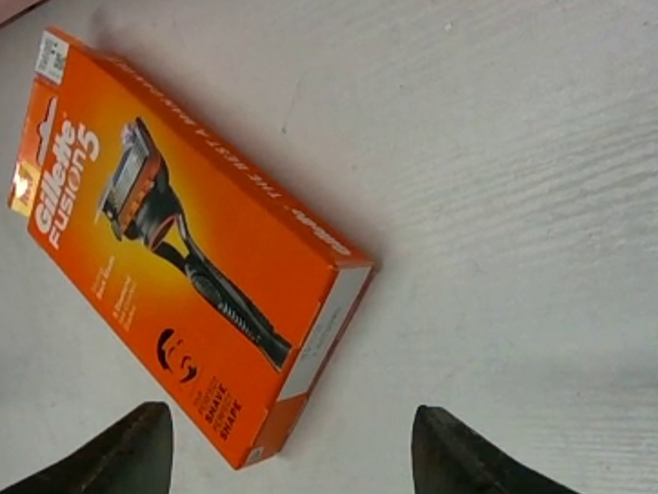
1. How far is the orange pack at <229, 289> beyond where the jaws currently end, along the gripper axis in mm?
96 mm along the approach axis.
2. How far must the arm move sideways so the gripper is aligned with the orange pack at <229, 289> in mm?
Around 20 mm to the left.
